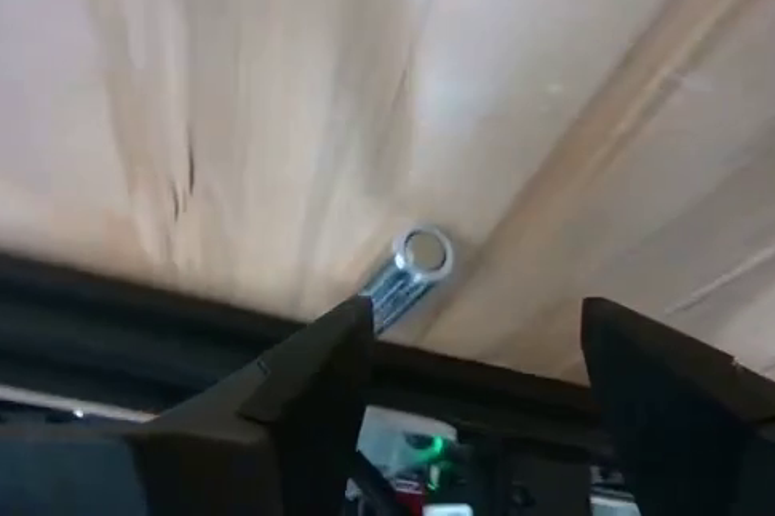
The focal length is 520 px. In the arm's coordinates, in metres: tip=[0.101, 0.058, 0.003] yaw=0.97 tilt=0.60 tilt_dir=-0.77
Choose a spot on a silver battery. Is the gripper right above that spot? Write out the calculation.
Silver battery: pixel (411, 273)
Spot straight below the gripper: (490, 250)
Gap right in the image ~ -0.018 m
Gap up in the image ~ -0.004 m
Image right, in the arm's axes = (cos(yaw), sin(yaw)) = (cos(0.97), sin(0.97)) = (0.565, 0.825)
Image up, in the arm's axes = (-sin(yaw), cos(yaw)) = (-0.825, 0.565)
Move = gap right * image right + gap up * image up = -0.018 * (0.565, 0.825) + (-0.004) * (-0.825, 0.565) = (-0.007, -0.017) m
Target = tip + move = (0.101, 0.058) + (-0.007, -0.017) = (0.094, 0.041) m
Length of the move = sqrt((-0.007)**2 + (-0.017)**2) = 0.018 m
Lined up (within 0.02 m)? 0.018 < 0.02, so yes
